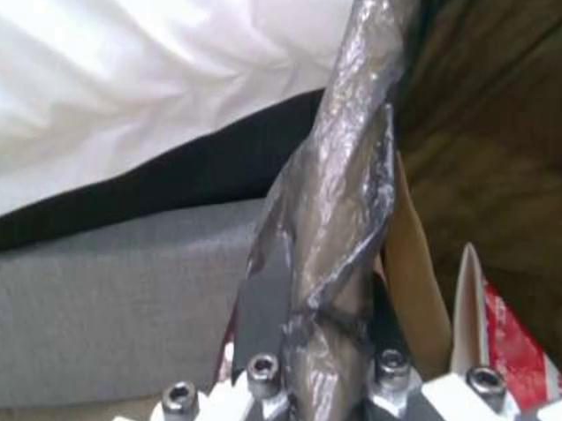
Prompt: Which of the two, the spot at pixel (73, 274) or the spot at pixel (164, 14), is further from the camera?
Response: the spot at pixel (73, 274)

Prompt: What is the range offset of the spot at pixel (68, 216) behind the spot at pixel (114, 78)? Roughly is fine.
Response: ~92 mm

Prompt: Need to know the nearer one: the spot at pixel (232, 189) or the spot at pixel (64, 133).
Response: the spot at pixel (64, 133)

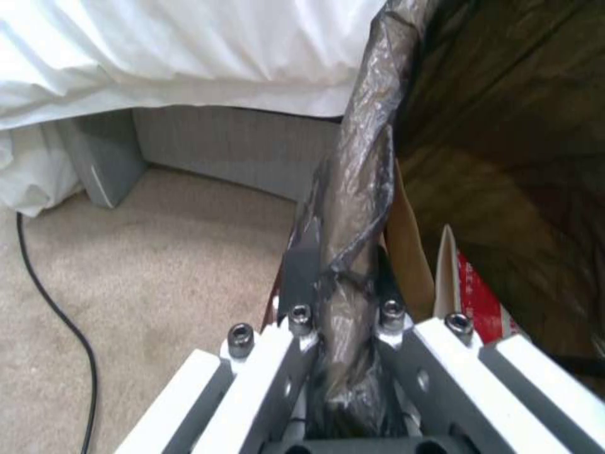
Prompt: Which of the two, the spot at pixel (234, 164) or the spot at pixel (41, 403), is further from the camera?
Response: the spot at pixel (234, 164)

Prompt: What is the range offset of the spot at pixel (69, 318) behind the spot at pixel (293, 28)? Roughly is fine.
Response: ~129 mm

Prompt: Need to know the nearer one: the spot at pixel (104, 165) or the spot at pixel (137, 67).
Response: the spot at pixel (137, 67)

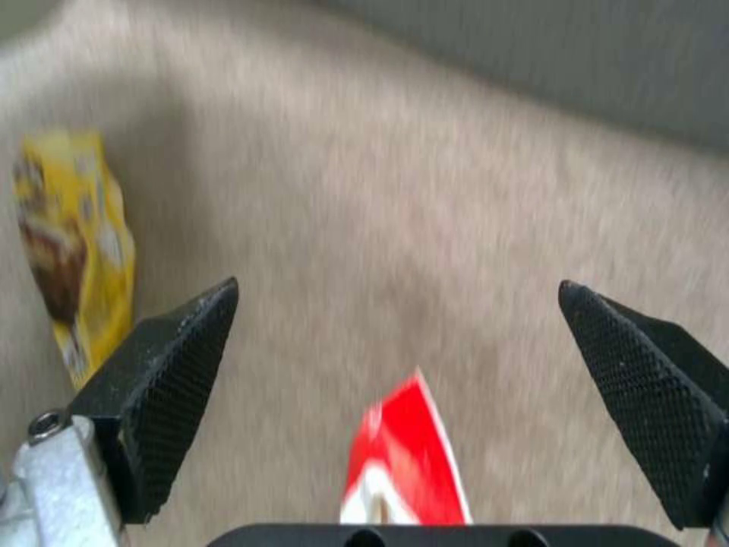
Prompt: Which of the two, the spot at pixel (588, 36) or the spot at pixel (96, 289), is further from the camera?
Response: the spot at pixel (588, 36)

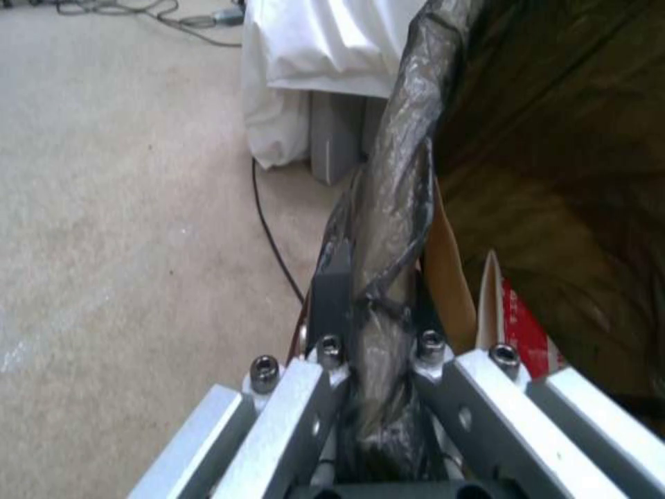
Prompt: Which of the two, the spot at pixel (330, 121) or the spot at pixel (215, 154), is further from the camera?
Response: the spot at pixel (215, 154)

